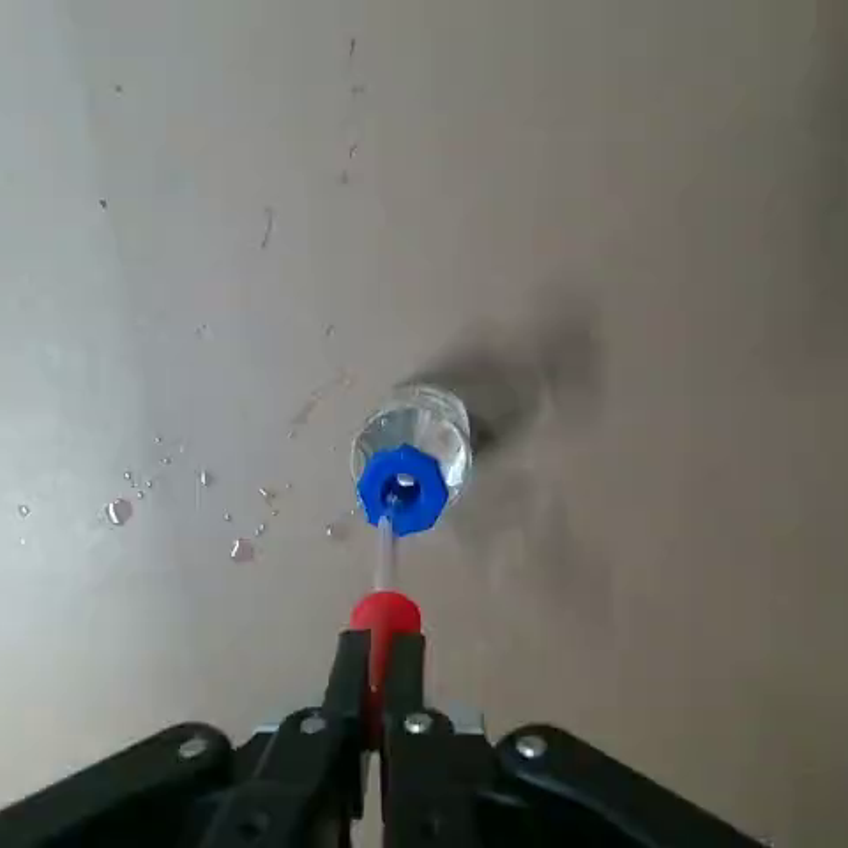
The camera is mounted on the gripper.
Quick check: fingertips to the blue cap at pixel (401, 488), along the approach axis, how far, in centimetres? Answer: ~13 centimetres
